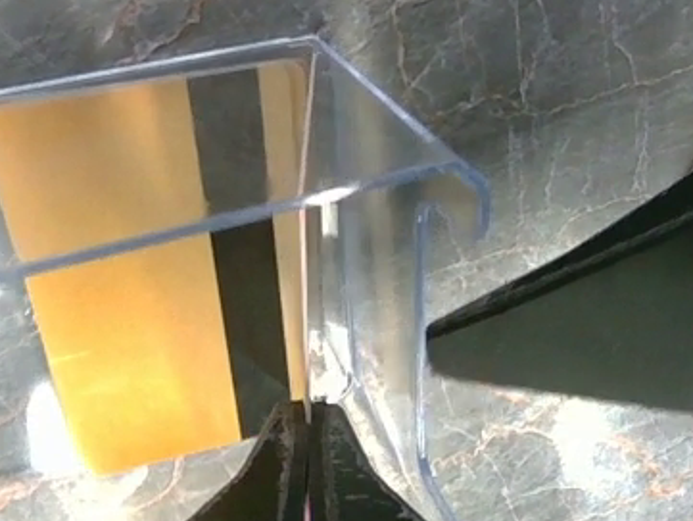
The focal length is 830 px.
Please compute the straight-line distance between point x=461, y=520 and point x=135, y=22. I need it in inches. Just the number.

7.0

I'd like the distance from the camera to point x=244, y=306. I need it in inches. Just the number.

6.9

Going by depth from the camera, is point x=461, y=520 the nearer one relative to point x=135, y=22? Answer yes or no.

no

Give me the depth of point x=116, y=45. I need it in inches. Just the number.

5.9

Depth to point x=329, y=487, please. I need it in inches. Just the number.

3.9

Report the point-to-point distance between point x=2, y=124 and point x=244, y=306. I need it in inches. Just the number.

2.3

What is the distance between the camera and point x=578, y=87 in inches? Just the number.

7.3

Give me the range from the camera to point x=2, y=124. I need it in inches. Just the number.

5.8

